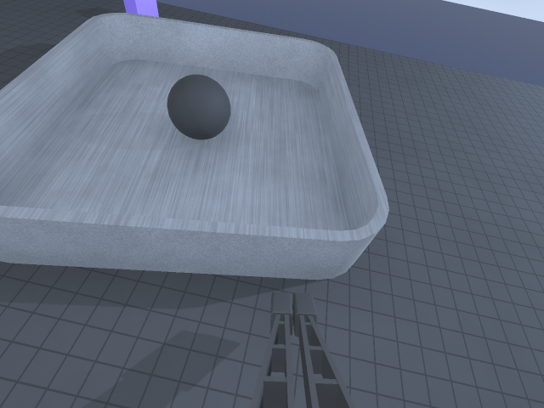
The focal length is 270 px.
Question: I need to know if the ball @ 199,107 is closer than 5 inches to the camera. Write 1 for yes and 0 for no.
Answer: 0

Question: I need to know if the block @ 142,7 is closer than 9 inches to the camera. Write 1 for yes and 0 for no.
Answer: 0

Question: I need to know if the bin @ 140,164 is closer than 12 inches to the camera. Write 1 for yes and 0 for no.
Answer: 1

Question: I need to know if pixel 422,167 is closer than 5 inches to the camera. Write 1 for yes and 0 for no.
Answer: 0

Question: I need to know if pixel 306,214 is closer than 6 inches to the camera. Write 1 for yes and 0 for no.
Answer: 0

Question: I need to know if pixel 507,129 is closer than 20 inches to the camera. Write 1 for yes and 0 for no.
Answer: 1

